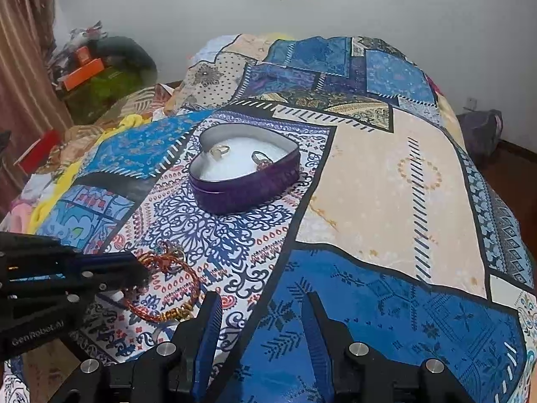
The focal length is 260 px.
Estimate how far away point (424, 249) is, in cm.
17.5
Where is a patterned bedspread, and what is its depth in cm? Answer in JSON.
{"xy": [389, 225], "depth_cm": 19.6}
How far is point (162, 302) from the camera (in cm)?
16.5
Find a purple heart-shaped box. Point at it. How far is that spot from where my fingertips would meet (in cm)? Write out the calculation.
Where the fingertips would meet: pixel (260, 307), depth: about 12.9 cm
Purple heart-shaped box: pixel (244, 192), depth: about 20.6 cm
Ahead = object depth - fingertip depth = 20.6 - 12.9 = 7.7 cm
Right of the fingertips: about -1.2 cm
Down from the fingertips: about -7.1 cm
Total distance = sqrt(ahead^2 + right^2 + down^2) = sqrt(7.7^2 + (-1.2)^2 + (-7.1)^2) = 10.5 cm
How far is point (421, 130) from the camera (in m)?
0.29
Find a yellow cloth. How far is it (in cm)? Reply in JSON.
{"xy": [132, 120], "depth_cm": 66.1}
